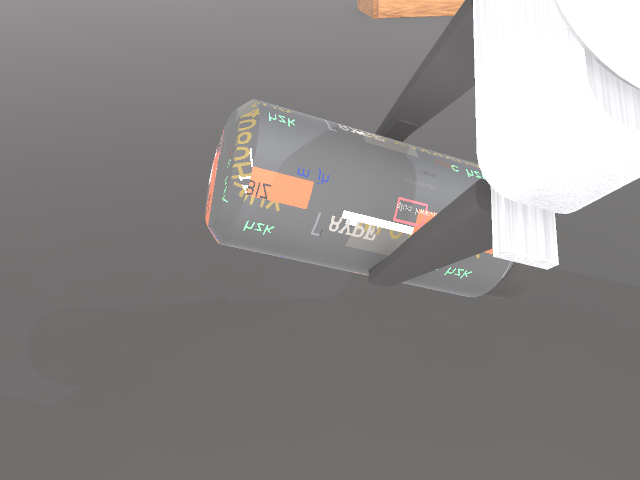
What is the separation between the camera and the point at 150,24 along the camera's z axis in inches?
57.09

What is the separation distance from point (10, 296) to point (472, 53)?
31.3cm

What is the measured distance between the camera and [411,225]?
0.27 m

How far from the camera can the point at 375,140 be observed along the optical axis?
0.916 feet

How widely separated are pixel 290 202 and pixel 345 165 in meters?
0.03

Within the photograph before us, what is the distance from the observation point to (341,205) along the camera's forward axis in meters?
0.26

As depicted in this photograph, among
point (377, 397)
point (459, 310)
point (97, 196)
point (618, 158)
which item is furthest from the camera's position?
point (97, 196)

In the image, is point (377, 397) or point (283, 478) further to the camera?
point (377, 397)

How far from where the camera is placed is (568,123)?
0.16m

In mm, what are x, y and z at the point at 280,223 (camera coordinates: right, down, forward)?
(-15, -6, 260)

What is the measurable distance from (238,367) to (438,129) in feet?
1.47

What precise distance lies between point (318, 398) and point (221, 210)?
11.3 cm

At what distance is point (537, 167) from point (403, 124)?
0.394 ft

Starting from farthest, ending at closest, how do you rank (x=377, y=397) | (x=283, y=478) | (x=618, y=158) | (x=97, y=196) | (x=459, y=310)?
(x=97, y=196), (x=459, y=310), (x=377, y=397), (x=283, y=478), (x=618, y=158)

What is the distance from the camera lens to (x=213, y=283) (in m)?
0.42

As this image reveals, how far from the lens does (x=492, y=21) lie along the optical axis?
20.2 centimetres

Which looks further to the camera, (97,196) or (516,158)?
(97,196)

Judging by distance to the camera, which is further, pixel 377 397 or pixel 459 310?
pixel 459 310

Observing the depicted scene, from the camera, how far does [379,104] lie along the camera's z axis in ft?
2.67

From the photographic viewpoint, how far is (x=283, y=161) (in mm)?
254

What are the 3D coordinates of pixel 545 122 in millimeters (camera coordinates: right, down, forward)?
(57, -30, 169)

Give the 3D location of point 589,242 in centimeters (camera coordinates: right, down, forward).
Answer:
(18.7, 0.2, 46.7)
